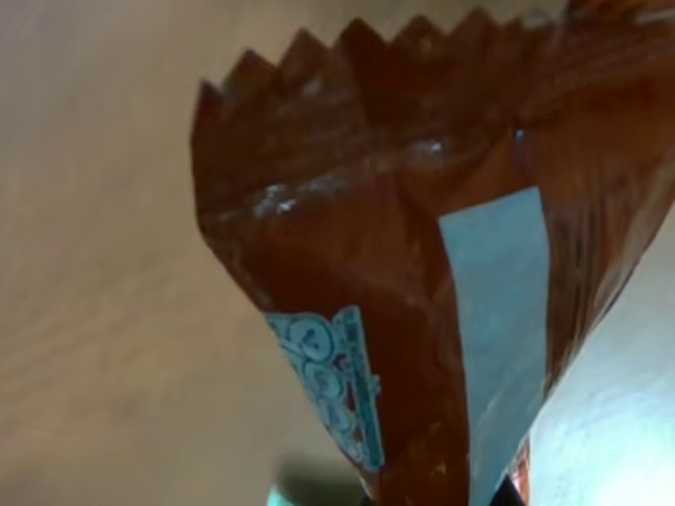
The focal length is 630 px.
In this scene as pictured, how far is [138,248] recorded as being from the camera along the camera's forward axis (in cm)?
30.6

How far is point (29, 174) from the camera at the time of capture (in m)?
0.323

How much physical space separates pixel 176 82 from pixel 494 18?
0.140m

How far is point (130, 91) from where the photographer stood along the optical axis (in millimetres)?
298

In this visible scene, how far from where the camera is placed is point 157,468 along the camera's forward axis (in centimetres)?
31.9

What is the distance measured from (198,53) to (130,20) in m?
0.037

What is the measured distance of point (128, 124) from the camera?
300mm

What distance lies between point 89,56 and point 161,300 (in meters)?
0.115

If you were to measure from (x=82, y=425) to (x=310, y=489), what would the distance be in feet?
0.407

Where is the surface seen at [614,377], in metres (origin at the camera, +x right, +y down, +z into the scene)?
(0.110, 0.049, 0.234)

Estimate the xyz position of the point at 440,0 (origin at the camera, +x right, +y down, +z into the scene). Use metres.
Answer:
(0.040, -0.098, 0.242)

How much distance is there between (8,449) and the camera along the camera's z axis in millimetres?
351

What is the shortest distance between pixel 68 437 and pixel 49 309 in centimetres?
6.6

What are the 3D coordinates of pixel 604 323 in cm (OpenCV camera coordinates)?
(10.5, 2.8, 23.3)

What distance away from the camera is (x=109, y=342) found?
319 mm

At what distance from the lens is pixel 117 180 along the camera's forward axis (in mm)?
306

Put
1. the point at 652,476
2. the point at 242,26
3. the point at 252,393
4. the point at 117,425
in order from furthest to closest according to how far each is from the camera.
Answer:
the point at 117,425 > the point at 252,393 > the point at 242,26 > the point at 652,476

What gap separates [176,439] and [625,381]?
209 mm

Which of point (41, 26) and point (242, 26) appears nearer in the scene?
point (242, 26)

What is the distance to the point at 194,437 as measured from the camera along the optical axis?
309 millimetres

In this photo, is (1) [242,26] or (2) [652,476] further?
(1) [242,26]

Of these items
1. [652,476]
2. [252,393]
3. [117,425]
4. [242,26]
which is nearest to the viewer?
[652,476]

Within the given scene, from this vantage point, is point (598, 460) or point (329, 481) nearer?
point (598, 460)
